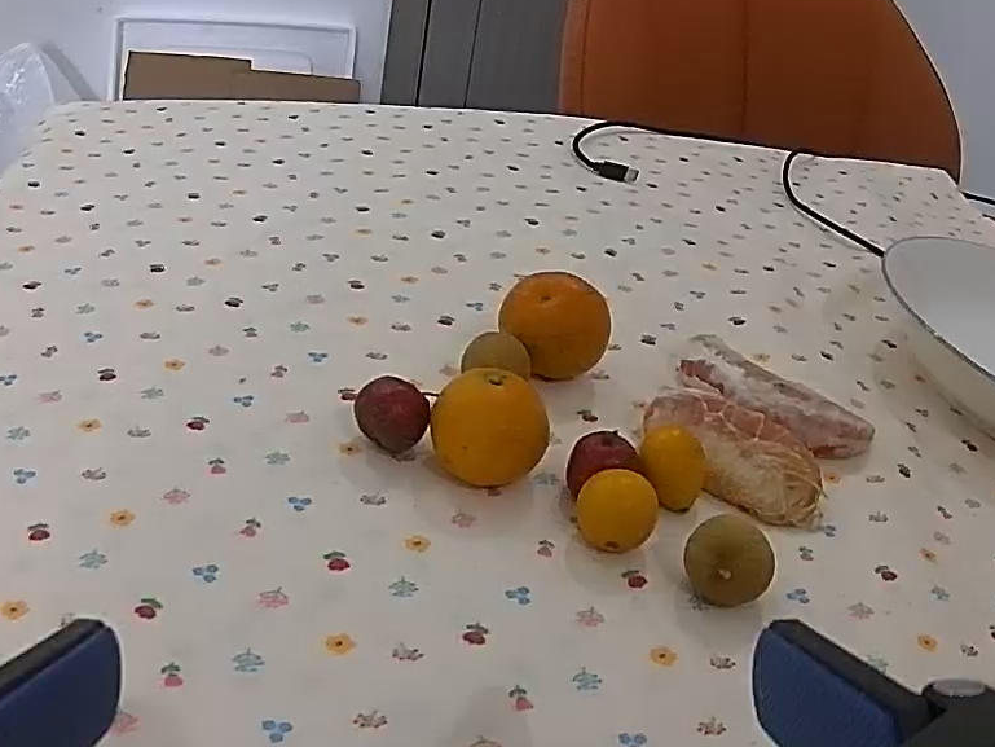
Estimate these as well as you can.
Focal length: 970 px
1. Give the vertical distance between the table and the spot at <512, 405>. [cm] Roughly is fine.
3
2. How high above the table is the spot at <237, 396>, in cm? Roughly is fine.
0
